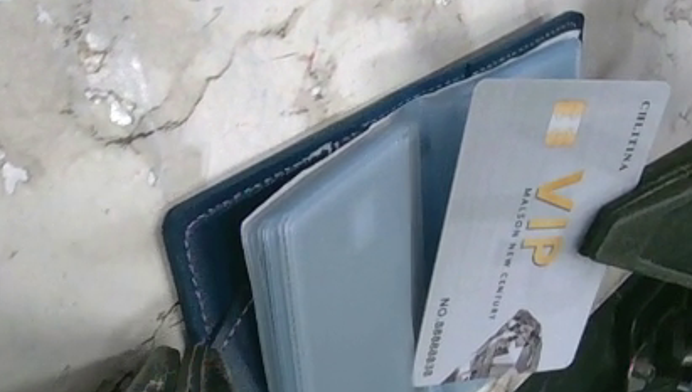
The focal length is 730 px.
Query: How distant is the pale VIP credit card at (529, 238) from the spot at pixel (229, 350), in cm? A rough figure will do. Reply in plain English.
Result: Straight-line distance, the spot at pixel (229, 350) to the pale VIP credit card at (529, 238): 9 centimeters.
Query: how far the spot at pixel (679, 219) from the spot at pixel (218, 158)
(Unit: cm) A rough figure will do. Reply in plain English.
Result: The spot at pixel (679, 219) and the spot at pixel (218, 158) sit about 12 centimeters from each other.
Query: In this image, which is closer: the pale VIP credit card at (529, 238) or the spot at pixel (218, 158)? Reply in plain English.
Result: Between the pale VIP credit card at (529, 238) and the spot at pixel (218, 158), the lens is nearest to the spot at pixel (218, 158).
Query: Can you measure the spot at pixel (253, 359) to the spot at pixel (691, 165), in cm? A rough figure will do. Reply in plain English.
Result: The actual distance between the spot at pixel (253, 359) and the spot at pixel (691, 165) is close to 12 centimeters.
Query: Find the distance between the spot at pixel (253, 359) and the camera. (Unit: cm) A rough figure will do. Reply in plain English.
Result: Measured from the camera, the spot at pixel (253, 359) is 16 centimeters away.
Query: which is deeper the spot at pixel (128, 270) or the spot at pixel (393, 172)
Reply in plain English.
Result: Between the spot at pixel (128, 270) and the spot at pixel (393, 172), the more distant from the lens is the spot at pixel (393, 172).
